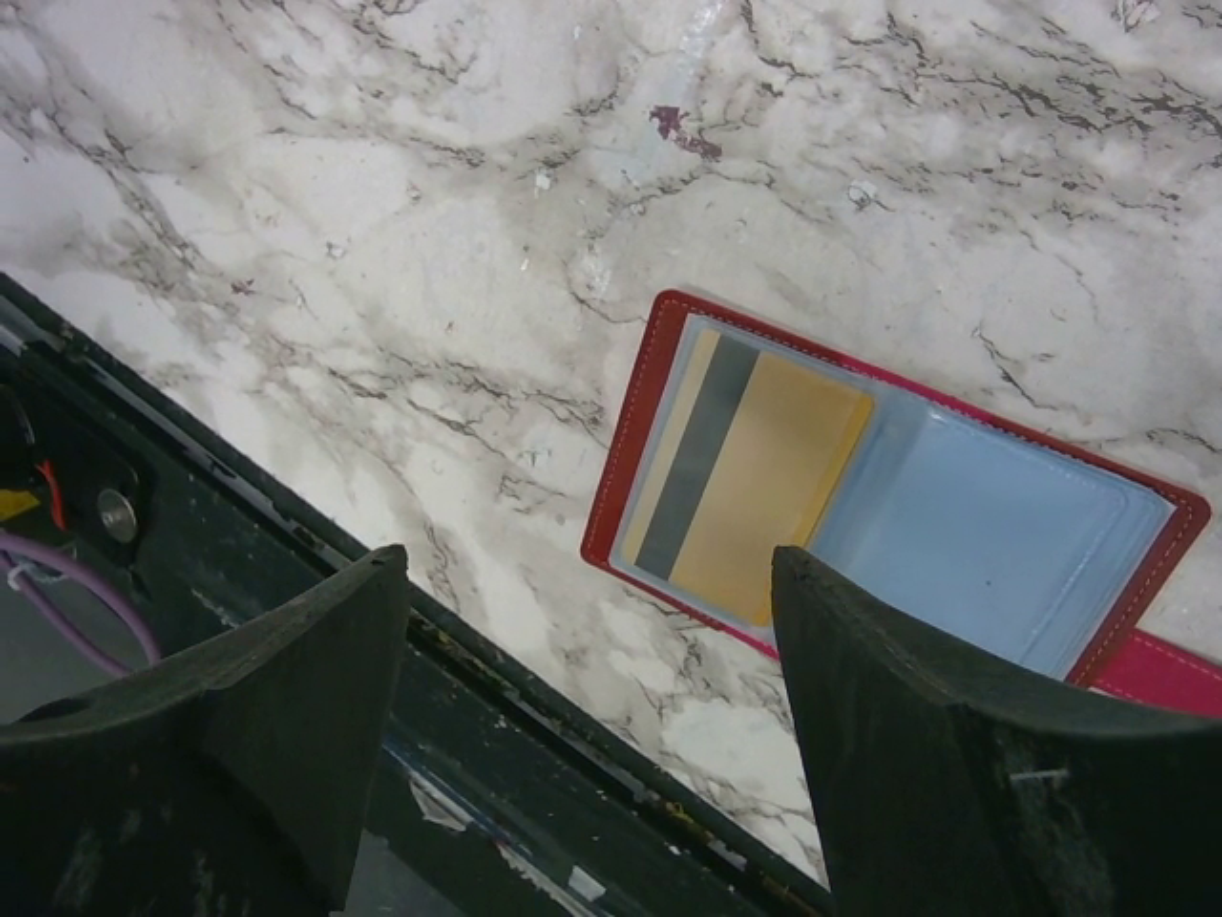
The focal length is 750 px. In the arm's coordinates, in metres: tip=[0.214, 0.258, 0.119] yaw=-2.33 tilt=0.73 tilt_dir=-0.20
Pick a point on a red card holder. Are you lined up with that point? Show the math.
Red card holder: at (1131, 663)
Spot straight below the gripper: (731, 451)
Offset right in the picture ≈ 0.114 m
Offset up in the picture ≈ -0.052 m
Picture right, in the arm's axes = (cos(yaw), sin(yaw)) = (cos(-2.33), sin(-2.33)) = (-0.688, -0.725)
Picture up, in the arm's axes = (-sin(yaw), cos(yaw)) = (0.725, -0.688)
Move = offset right × picture right + offset up × picture up = 0.114 × (-0.688, -0.725) + (-0.052) × (0.725, -0.688) = (-0.116, -0.047) m
New position = tip + move = (0.214, 0.258) + (-0.116, -0.047) = (0.098, 0.211) m
Length of the move = √((-0.116)² + (-0.047)²) = 0.125 m
Lined up (within 0.02 m)? 0.125 ≥ 0.02, so no
